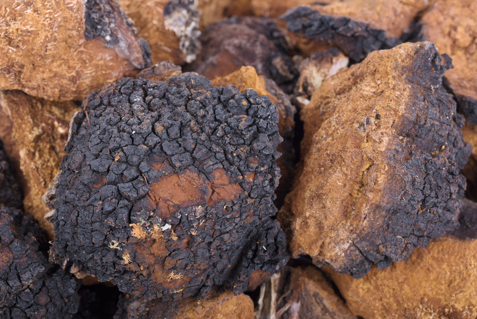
longest extent of the golden brown chunk at (377, 162) - 5.9 cm
the irregular shaped chunk at (169, 188) - width - 5.2 cm
the golden brown chunk at (377, 162) - width - 4.1 cm
